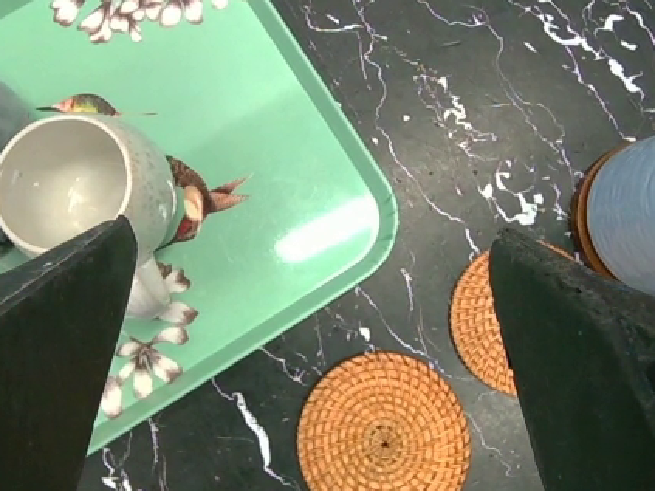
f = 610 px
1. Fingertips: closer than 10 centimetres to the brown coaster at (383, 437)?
no
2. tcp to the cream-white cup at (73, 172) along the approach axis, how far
about 15.8 centimetres
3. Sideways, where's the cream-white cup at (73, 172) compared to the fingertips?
left by 15.1 centimetres
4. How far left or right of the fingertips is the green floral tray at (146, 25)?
left by 12.1 centimetres
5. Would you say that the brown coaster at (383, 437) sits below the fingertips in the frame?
yes
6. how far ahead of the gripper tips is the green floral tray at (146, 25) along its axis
about 27.2 centimetres
